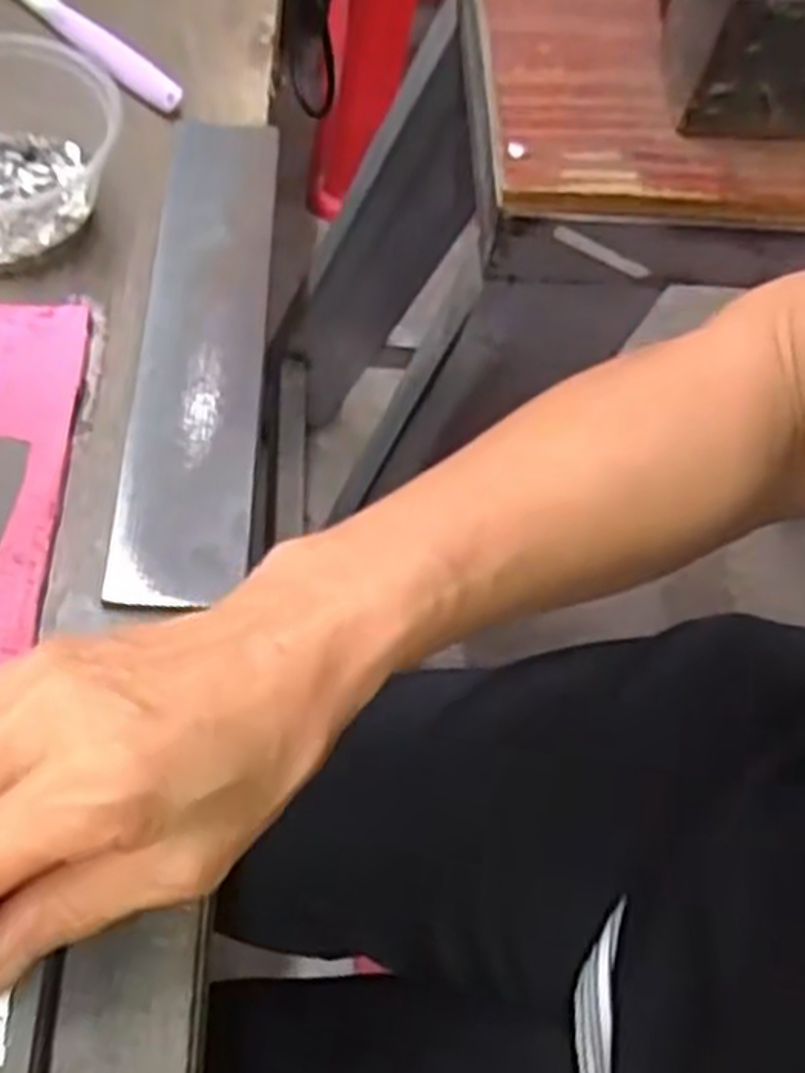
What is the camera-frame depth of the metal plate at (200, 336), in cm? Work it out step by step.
Edges: (244, 127), (168, 611)
Actual size parallel to the image plane ≈ 19.9 cm
Size in the image = sqrt((244 - 168)^2 + (611 - 127)^2) = 490 px
Focal length ≈ 1060 px
Depth = focal length * actual size / size in the image = 1060 * 19.9 / 490 = 43.0 cm
